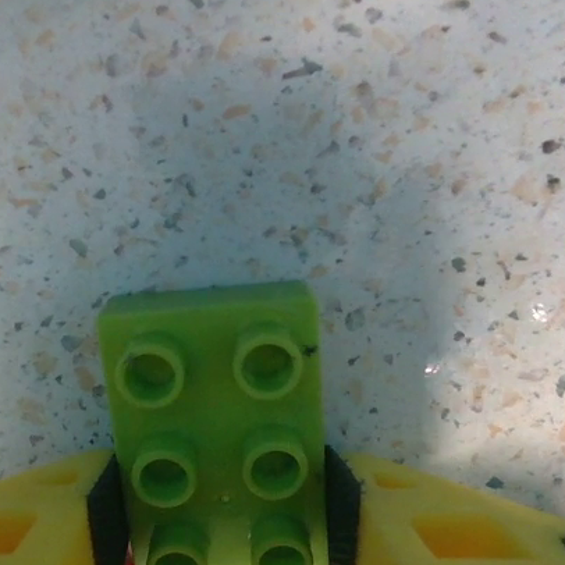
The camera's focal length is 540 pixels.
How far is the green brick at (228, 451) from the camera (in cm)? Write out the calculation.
Actual span ≈ 3.0 cm
Edges: (118, 457), (322, 447)
Apparent span = √((322 - 118)² + (457 - 447)²) = 204 px
Depth = focal length × actual span / apparent span = 540 × 3.0 / 204 = 7.9 cm
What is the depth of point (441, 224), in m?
0.082
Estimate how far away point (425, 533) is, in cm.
6.7
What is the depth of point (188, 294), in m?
0.082
